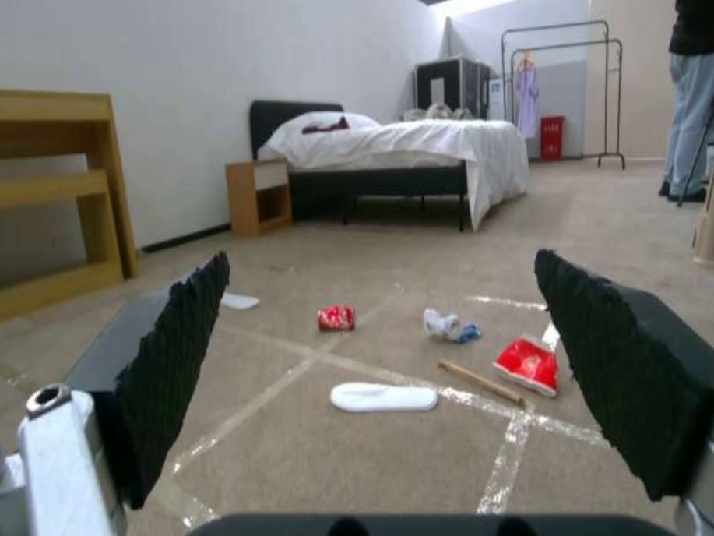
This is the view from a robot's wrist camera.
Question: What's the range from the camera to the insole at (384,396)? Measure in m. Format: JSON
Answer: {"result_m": 0.98}

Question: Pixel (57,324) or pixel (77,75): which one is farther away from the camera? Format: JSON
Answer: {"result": "pixel (77,75)"}

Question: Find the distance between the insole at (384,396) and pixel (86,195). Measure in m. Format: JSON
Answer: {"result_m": 2.11}

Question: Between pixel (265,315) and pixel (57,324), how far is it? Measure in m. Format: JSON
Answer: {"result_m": 0.97}

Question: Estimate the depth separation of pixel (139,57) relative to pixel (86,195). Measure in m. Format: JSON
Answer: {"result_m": 0.48}

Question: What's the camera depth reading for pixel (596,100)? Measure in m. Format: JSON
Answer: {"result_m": 5.51}

